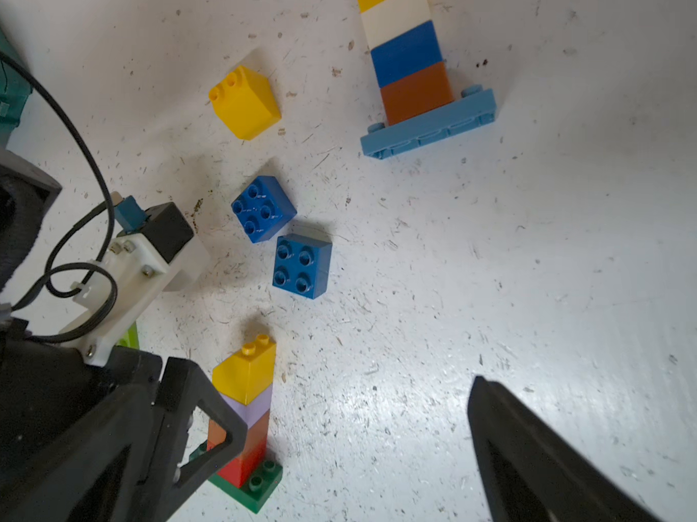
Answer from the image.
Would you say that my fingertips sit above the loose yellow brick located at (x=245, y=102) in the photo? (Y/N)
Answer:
N.
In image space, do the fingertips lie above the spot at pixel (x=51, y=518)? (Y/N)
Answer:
Y.
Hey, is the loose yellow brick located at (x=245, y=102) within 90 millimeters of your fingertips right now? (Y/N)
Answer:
N.
